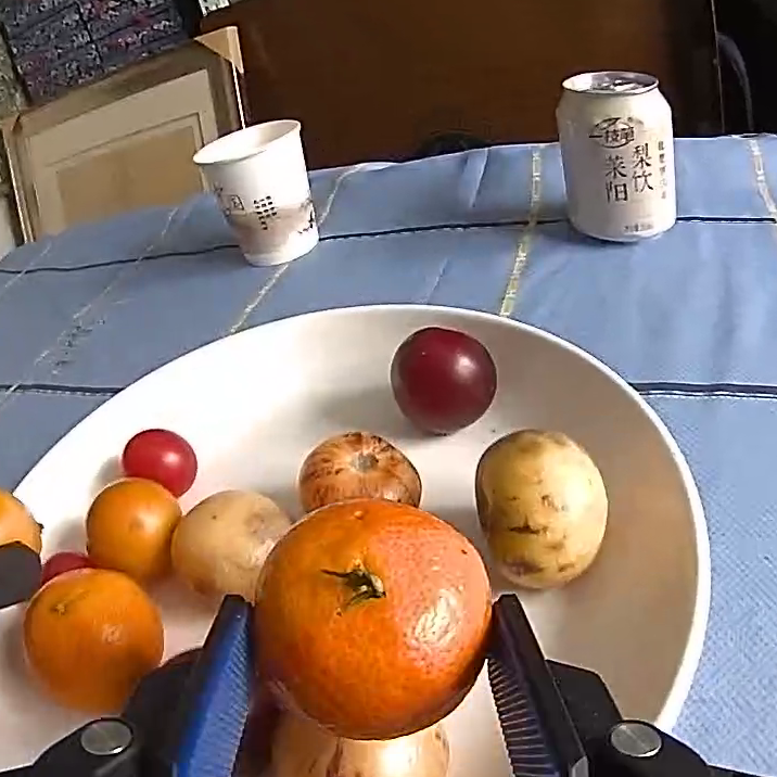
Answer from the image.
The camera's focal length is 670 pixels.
For the tan round fruit @ (221, 544) to get to the mandarin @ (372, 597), it must be dragged across the image to the right.
toward the mandarin, the camera-relative depth direction for the tan oval fruit @ (542, 489): closer
To place the mandarin at the tan oval fruit @ (542, 489), the robot would have to move it horizontally to the right in the image.
toward the tan round fruit @ (221, 544), the camera-relative depth direction for the mandarin: farther
